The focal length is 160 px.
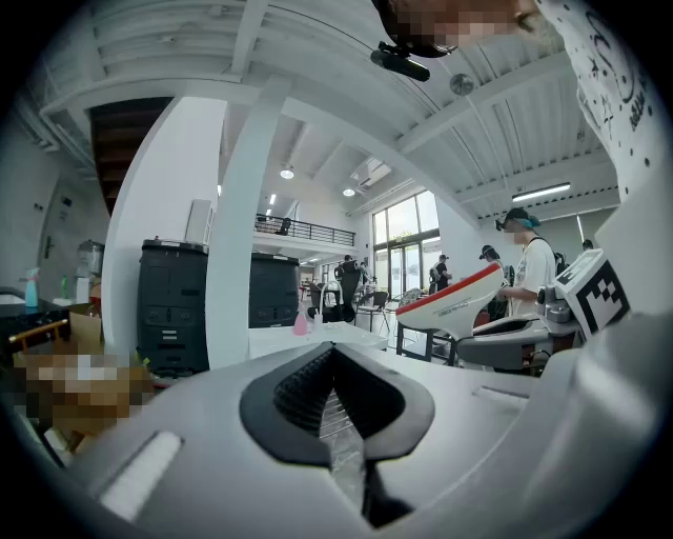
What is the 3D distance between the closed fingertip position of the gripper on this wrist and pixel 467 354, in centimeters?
16.1

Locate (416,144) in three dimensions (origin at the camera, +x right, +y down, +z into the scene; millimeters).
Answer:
(967, -1432, 1486)

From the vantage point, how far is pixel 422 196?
16.736 feet

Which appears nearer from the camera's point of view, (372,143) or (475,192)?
(372,143)

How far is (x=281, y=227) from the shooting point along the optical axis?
20.133 feet

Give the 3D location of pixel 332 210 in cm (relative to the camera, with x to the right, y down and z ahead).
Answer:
(-12.2, -262.1, 725.3)

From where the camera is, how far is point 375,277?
22.180 ft

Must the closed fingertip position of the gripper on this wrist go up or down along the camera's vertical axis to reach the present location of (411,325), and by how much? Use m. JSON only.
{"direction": "down", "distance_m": 0.030}

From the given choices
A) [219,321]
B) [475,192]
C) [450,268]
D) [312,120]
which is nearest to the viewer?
[219,321]

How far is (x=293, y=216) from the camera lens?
6.651 meters

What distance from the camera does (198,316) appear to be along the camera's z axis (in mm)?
839

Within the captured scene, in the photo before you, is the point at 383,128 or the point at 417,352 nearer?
the point at 417,352

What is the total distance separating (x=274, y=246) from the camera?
5.806 metres

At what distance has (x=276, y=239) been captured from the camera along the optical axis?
5670 mm

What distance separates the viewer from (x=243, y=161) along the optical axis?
27.91 inches

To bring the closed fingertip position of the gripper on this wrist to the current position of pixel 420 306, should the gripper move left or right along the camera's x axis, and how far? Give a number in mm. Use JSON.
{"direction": "right", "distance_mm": 107}

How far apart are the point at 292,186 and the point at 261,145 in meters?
6.122

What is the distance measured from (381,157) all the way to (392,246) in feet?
16.403

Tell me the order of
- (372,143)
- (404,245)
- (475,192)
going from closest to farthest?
(372,143) → (475,192) → (404,245)

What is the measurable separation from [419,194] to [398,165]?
437.2 centimetres

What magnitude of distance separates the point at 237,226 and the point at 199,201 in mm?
1839

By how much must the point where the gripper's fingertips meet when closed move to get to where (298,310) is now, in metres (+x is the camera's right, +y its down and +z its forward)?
(-0.342, 0.348, 1.257)

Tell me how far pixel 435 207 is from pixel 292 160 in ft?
17.895

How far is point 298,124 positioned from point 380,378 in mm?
5846

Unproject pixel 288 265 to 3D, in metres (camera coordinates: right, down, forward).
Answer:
(-0.401, 0.004, 1.326)

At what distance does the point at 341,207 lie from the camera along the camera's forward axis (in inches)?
293.36
